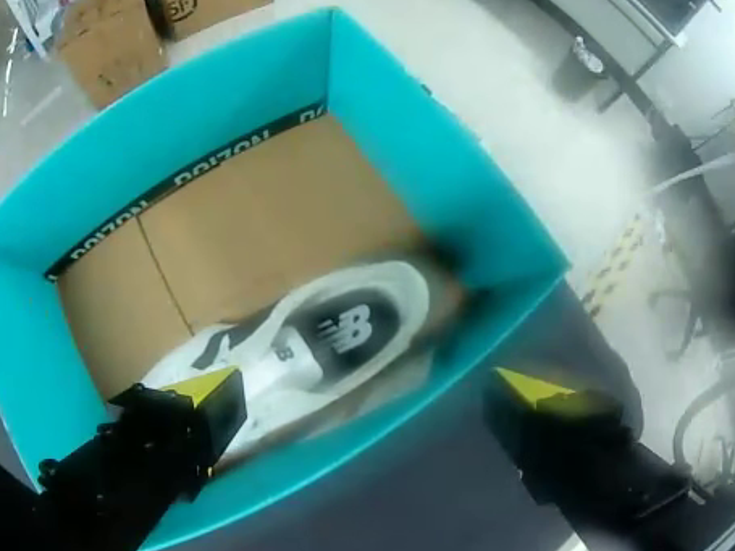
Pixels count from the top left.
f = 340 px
The camera sees the spot at pixel (159, 125) at a depth of 23.0 centimetres.
Straight-line distance, the spot at pixel (136, 0) to the spot at pixel (493, 218): 152.3 centimetres.
The direct distance between the spot at pixel (159, 125) and the spot at pixel (218, 193) works out to 11.0 centimetres.
